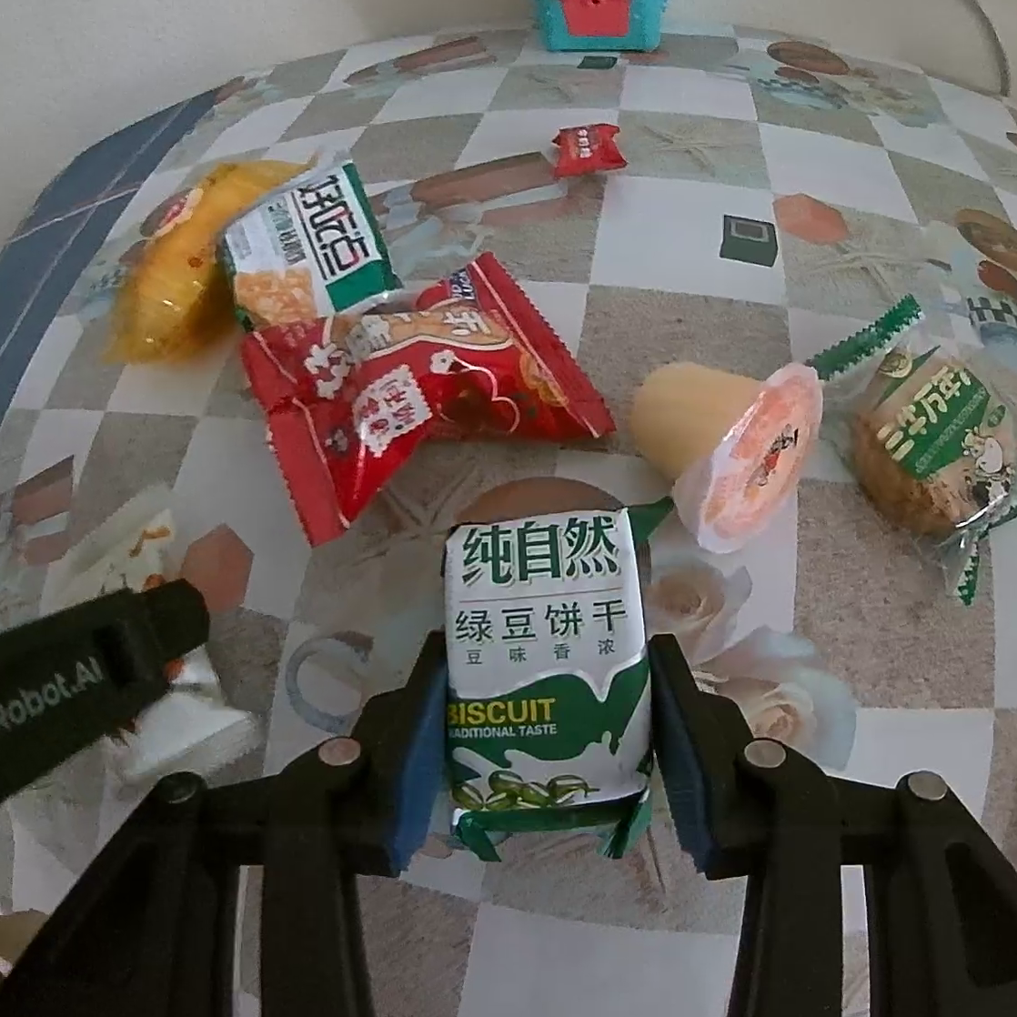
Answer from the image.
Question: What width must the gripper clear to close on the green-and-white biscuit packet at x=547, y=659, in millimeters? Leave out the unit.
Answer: 39

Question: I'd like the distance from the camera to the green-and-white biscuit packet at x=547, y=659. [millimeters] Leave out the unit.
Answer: 102

